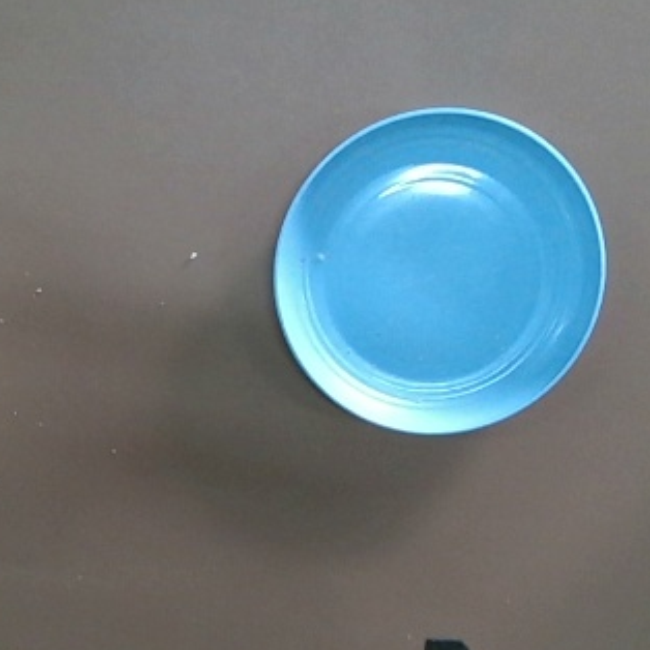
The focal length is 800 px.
Where in the image do you see the blue plate, and how far from the camera (in m)?
Answer:
(441, 274), 0.502 m
